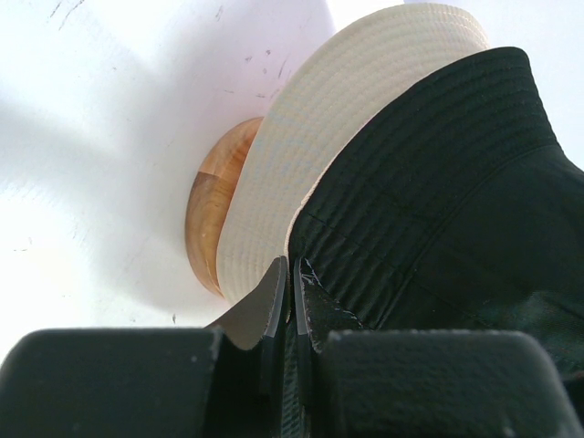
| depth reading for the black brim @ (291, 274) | 12.7 cm |
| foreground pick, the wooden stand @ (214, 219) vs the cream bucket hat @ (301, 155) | The cream bucket hat |
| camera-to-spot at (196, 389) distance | 3.1 cm |
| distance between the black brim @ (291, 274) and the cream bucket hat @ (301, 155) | 5.6 cm |
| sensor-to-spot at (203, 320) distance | 27.7 cm |
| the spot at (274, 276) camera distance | 11.6 cm |
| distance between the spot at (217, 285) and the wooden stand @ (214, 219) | 5.2 cm |
